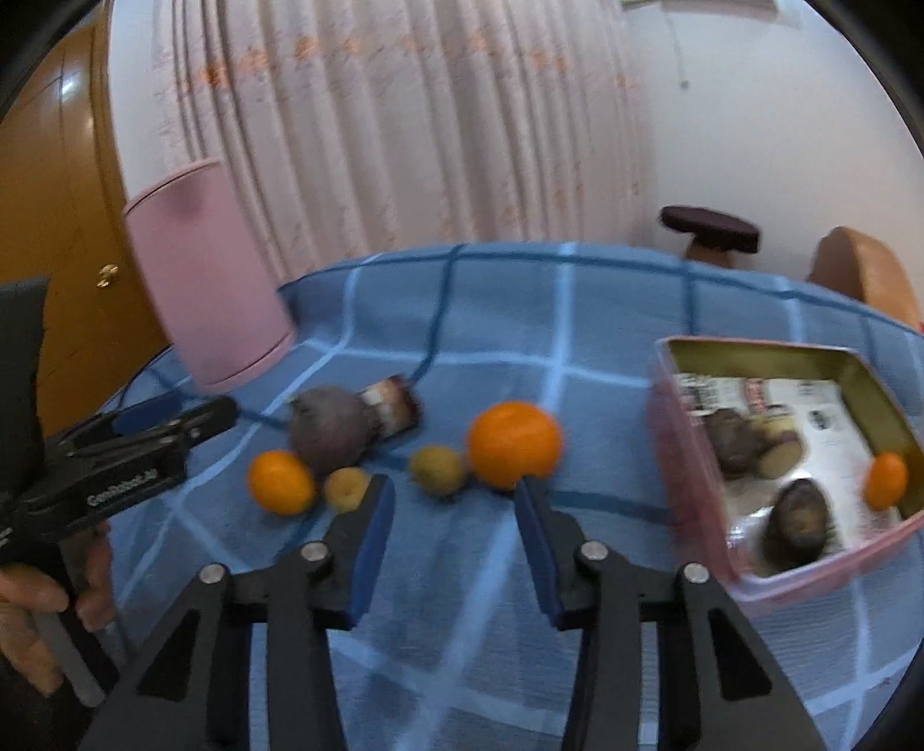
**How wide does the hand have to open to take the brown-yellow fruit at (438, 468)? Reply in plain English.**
Around 3 cm, I'd say.

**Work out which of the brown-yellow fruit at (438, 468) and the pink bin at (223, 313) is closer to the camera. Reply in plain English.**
The brown-yellow fruit, I think.

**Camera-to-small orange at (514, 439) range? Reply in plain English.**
It's roughly 16 cm from the lens.

